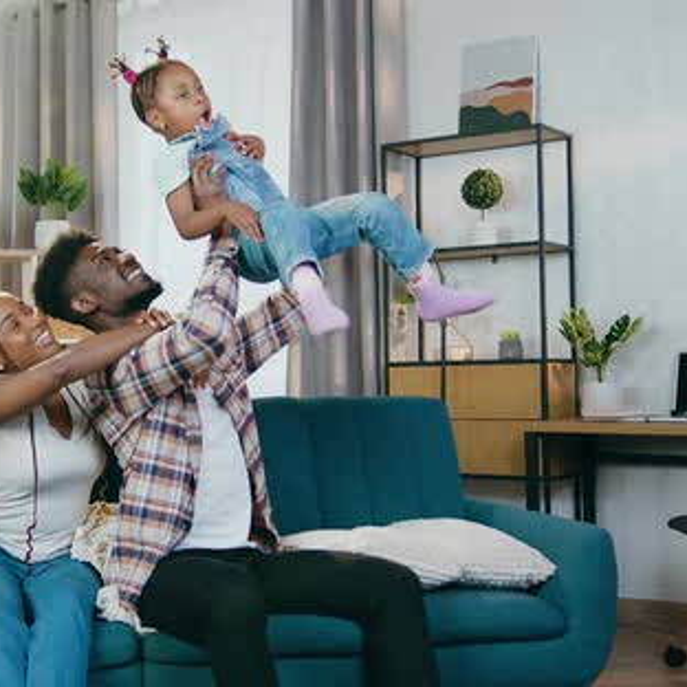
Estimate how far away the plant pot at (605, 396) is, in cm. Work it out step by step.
Endpoints: (590, 370), (590, 417)
Real span ≈ 15.8 cm
Apparent span = 417 - 370 = 47 px
Focal length ≈ 1320 px
Distance from the camera = focal length * real span / apparent span = 1320 * 15.8 / 47 = 443.7 cm
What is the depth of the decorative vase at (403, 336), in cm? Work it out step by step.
Endpoints: (404, 303), (403, 361)
Real span ≈ 21.2 cm
Apparent span = sqrt((404 - 403)^2 + (361 - 303)^2) = 58 px
Distance from the camera = focal length * real span / apparent span = 1320 * 21.2 / 58 = 482.5 cm
